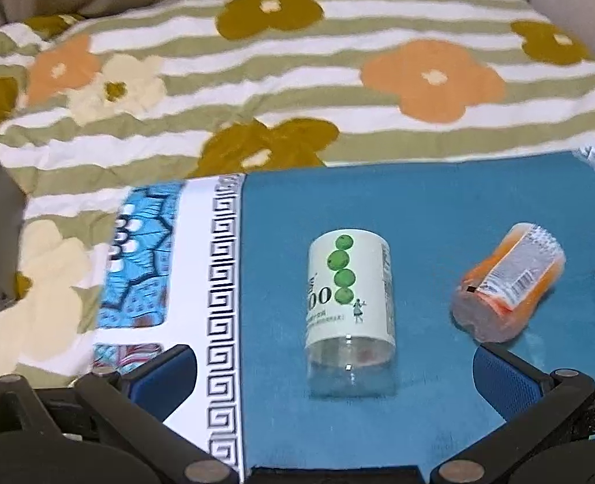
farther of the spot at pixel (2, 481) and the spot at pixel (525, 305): The spot at pixel (525, 305).
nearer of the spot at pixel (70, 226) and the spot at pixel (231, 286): The spot at pixel (231, 286).
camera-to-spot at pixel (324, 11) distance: 37.0 inches.
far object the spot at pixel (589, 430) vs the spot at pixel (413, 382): The spot at pixel (413, 382).
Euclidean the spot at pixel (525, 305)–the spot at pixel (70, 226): 27.2 inches.
